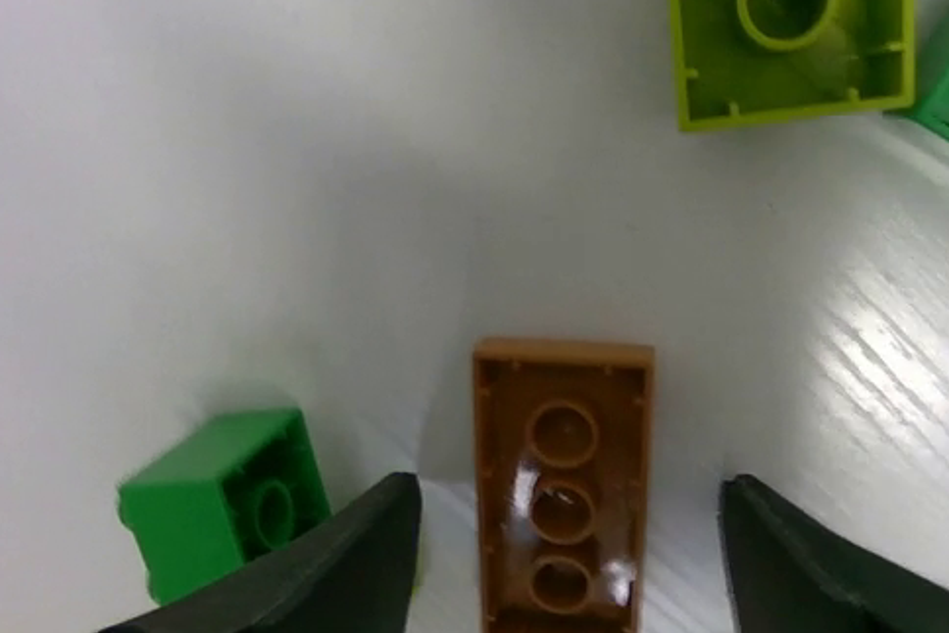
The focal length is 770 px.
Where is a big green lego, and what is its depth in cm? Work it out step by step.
Pixel: (236, 492)
Opposite edges: (137, 539), (311, 449)
Span in pixels = √((311 − 137)² + (539 − 449)²) = 196 px
Real span ≈ 3.5 cm
Distance from the camera = focal length × real span / span in pixels = 770 × 3.5 / 196 = 13.8 cm
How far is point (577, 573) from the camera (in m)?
0.154
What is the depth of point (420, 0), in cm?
12.6
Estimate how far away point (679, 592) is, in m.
0.161
